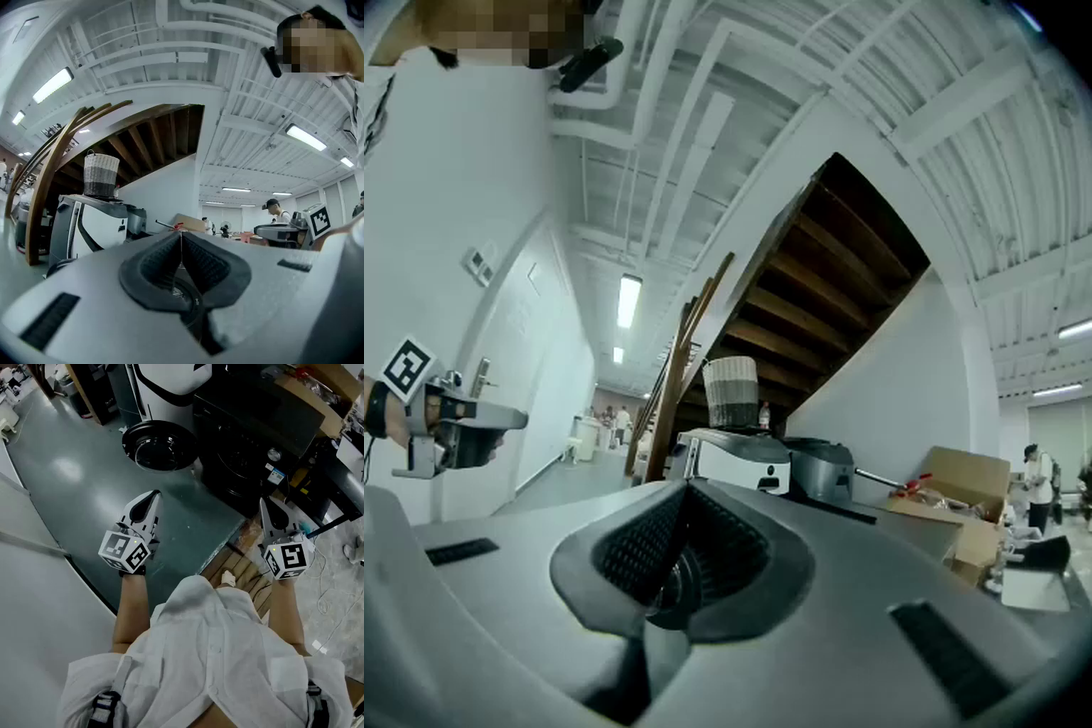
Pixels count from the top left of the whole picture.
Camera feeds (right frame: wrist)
- 3D distance between the dark machine at (822, 464) and the woven basket at (731, 391) (meters): 0.83
- dist the point at (682, 470) to the point at (700, 432) (meters): 0.26
- farther object (the dark machine at (822, 464) | the point at (682, 470)): dark machine at (822, 464)
- depth to the point at (700, 432) (meters): 1.23
- the woven basket at (731, 391) z-depth (meters): 1.29
